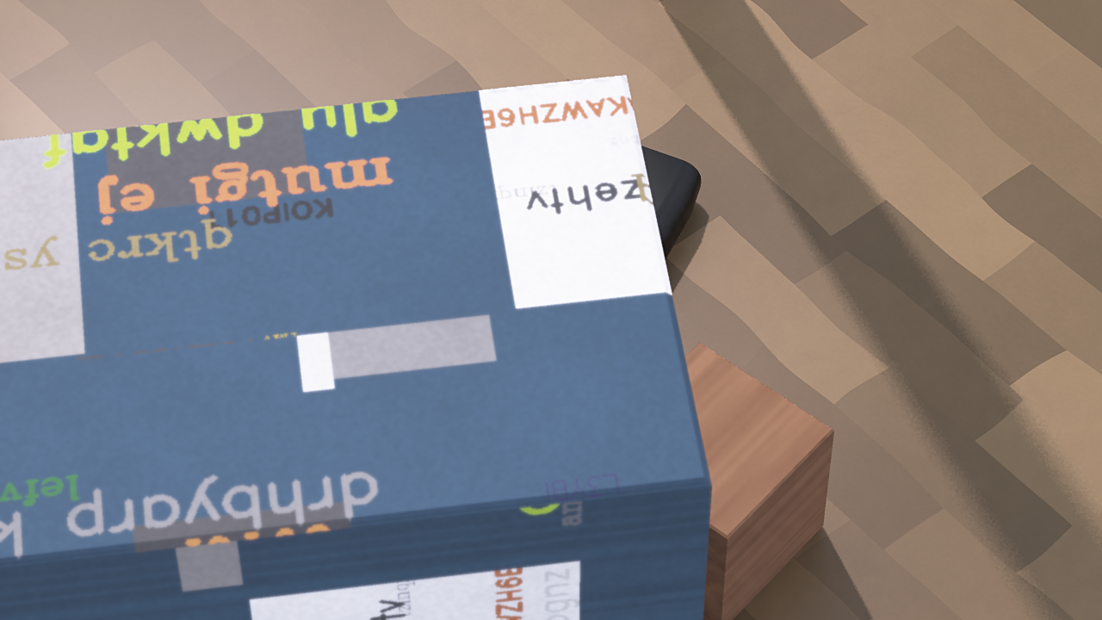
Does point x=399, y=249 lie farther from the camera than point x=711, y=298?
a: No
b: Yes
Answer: a
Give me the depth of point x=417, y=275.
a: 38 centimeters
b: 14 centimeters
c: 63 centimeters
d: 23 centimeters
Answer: a
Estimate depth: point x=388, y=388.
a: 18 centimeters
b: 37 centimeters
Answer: b
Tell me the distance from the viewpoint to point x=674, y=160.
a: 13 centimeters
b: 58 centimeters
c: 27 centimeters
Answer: b
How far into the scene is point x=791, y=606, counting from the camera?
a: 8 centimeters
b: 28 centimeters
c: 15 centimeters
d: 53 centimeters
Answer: d
